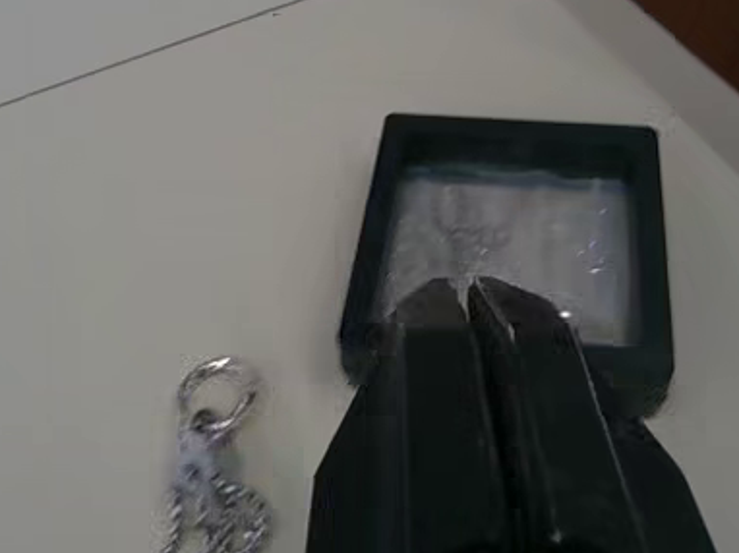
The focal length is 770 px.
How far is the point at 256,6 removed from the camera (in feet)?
0.840

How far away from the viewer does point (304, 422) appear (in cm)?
16.8

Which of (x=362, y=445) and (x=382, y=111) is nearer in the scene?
(x=362, y=445)

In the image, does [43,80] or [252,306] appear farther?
[43,80]

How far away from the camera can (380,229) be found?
0.181 m

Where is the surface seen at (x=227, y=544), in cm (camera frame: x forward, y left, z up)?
(15.5, 2.8, -5.3)

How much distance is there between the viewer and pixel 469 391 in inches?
2.72

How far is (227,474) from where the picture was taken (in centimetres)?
16.3

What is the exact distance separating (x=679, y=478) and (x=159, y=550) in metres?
0.121

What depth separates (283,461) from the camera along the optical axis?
0.535 ft

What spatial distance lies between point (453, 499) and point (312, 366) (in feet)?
0.386

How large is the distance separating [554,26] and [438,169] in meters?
0.074

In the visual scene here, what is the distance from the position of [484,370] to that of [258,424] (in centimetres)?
10.4

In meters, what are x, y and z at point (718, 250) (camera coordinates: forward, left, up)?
(0.182, -0.085, 0.006)

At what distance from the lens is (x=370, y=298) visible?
172 mm

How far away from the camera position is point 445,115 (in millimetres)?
217
